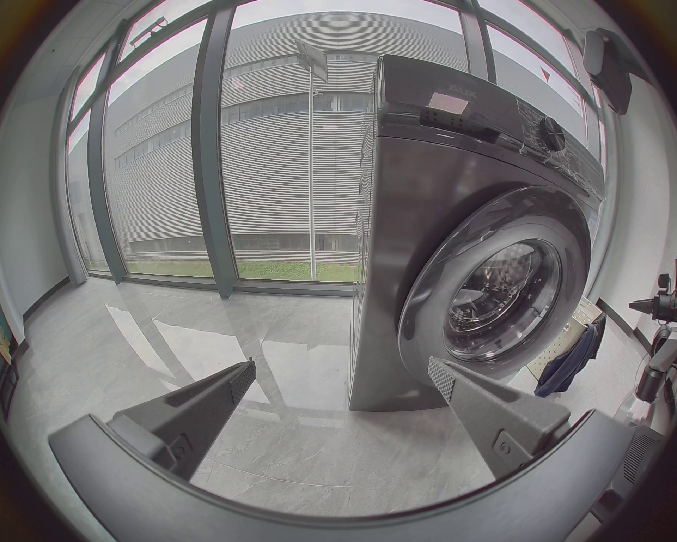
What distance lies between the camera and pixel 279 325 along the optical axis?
2.844ft

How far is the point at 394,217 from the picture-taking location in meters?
0.23

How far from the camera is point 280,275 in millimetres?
1132

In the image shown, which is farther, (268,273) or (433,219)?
(268,273)

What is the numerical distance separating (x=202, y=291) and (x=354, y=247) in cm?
107.4

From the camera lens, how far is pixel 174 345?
26.26 inches

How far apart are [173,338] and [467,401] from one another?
1.13m

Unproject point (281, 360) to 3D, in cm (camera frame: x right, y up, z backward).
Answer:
(-22.9, -36.5, -68.0)

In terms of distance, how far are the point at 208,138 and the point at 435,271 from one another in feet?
3.77

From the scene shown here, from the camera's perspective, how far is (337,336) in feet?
2.69

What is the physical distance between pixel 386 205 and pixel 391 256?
7.2 centimetres

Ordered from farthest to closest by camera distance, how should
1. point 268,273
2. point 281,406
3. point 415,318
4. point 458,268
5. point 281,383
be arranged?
1. point 268,273
2. point 281,383
3. point 281,406
4. point 415,318
5. point 458,268

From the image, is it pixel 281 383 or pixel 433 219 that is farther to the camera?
pixel 281 383

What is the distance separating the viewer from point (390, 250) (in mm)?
253

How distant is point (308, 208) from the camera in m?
0.94

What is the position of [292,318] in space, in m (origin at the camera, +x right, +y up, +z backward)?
(-0.236, -0.249, -0.916)

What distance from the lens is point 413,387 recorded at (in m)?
0.41
